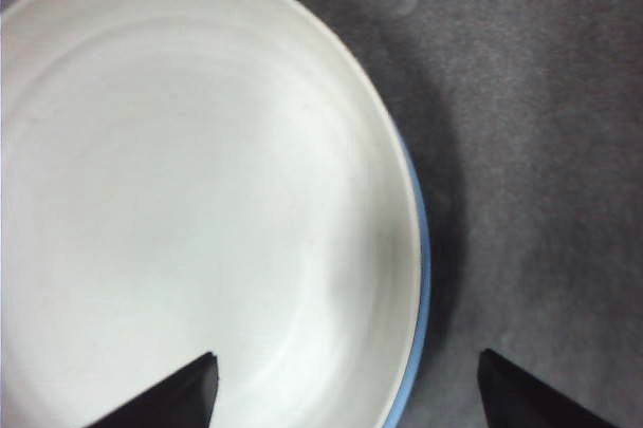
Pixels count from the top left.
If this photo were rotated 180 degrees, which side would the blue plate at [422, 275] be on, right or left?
left

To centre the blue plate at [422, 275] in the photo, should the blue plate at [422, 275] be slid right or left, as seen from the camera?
left

